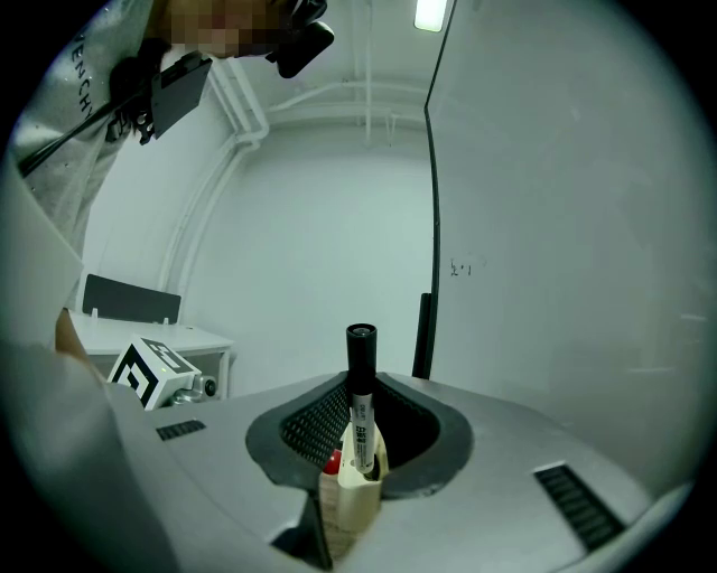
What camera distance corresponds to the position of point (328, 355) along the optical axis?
1277 millimetres

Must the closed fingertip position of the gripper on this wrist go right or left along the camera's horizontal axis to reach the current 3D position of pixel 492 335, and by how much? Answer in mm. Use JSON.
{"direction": "right", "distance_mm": 121}

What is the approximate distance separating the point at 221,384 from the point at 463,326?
75.68 inches

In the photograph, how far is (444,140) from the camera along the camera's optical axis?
249mm

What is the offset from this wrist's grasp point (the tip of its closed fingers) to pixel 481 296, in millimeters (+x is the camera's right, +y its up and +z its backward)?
(126, 43, -39)

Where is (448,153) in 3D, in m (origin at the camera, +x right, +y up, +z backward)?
(0.155, 0.233, -0.232)

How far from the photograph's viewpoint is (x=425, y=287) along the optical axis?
1336mm

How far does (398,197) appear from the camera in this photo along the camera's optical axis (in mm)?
1496

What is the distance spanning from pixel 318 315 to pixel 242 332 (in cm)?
75.9

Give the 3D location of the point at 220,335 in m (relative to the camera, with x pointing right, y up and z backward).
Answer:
(-1.350, -0.474, -1.326)

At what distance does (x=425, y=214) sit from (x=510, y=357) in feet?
5.316

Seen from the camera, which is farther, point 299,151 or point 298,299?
point 299,151

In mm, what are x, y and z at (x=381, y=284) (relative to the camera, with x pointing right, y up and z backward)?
(172, 10, -1351)

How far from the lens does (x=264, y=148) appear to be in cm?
172.4

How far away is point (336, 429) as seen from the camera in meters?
0.082

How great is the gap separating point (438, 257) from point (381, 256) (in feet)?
3.793

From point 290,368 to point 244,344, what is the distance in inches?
19.44

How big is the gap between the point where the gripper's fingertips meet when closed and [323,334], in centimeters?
127.5

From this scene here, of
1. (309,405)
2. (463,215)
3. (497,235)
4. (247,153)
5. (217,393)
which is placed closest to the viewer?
(309,405)

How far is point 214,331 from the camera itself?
133.1 cm

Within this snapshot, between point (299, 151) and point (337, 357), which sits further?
point (299, 151)

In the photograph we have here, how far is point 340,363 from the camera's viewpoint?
4.150ft

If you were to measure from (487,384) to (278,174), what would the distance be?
89.70 inches

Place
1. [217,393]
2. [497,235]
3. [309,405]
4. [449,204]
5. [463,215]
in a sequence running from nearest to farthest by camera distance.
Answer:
1. [309,405]
2. [497,235]
3. [463,215]
4. [449,204]
5. [217,393]

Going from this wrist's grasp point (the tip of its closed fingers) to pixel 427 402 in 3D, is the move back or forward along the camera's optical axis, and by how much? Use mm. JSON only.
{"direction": "back", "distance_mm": 42}

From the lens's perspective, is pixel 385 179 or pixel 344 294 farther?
pixel 385 179

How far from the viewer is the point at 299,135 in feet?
5.702
